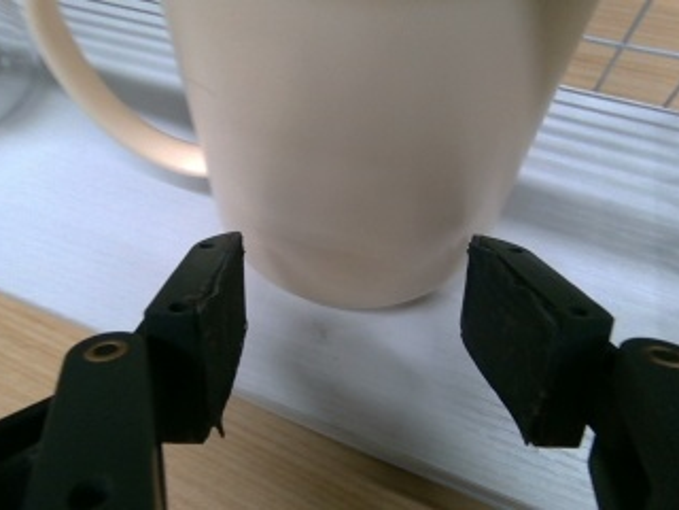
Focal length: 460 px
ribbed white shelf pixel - x=599, y=160
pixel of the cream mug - x=368, y=139
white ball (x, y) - No white ball in view
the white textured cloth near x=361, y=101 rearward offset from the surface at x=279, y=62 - Not in frame
